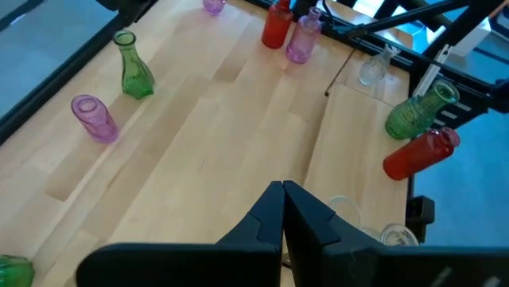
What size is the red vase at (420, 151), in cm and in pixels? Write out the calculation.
Actual size ≈ 13.2 cm
Opposite edges: (385, 170), (456, 134)
Apparent size = √((456 − 385)² + (170 − 134)²) = 80 px
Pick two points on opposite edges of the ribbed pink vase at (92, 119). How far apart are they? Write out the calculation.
Actual size ≈ 4.5 cm
Opposite edges: (84, 126), (107, 110)
Apparent size = √((107 − 84)² + (126 − 110)²) = 28 px
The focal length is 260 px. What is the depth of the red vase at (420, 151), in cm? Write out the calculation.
Distance from the camera = focal length × actual size ÷ apparent size = 260 × 13.2 ÷ 80 = 42.9 cm
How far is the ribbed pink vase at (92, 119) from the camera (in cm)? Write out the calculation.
Distance from the camera = focal length × actual size ÷ apparent size = 260 × 4.5 ÷ 28 = 41.8 cm
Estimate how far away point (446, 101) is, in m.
0.440
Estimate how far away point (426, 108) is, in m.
0.474
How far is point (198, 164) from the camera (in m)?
0.483
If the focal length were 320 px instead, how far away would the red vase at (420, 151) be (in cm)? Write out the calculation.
Distance from the camera = focal length × actual size ÷ apparent size = 320 × 13.2 ÷ 80 = 52.8 cm
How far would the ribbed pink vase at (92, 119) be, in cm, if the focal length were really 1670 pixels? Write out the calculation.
Distance from the camera = focal length × actual size ÷ apparent size = 1670 × 4.5 ÷ 28 = 268.4 cm
